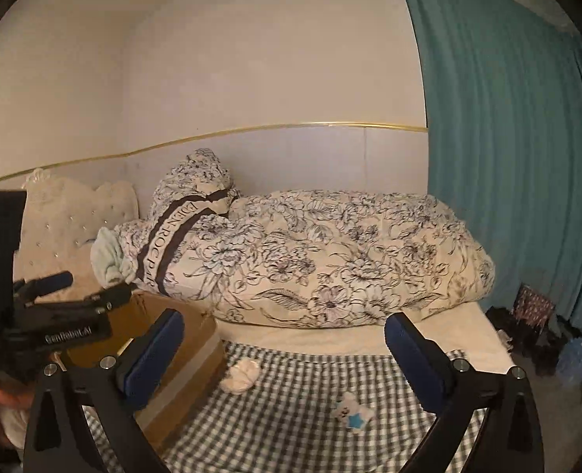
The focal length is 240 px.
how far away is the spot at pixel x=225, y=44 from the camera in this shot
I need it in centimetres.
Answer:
109.7
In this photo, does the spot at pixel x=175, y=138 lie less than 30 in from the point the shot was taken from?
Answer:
no
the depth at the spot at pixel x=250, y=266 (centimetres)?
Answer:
59.8
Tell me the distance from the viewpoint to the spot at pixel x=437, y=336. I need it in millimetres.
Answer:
470
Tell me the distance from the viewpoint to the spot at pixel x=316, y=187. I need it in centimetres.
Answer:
123.4
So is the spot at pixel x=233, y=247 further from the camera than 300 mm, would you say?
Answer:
yes
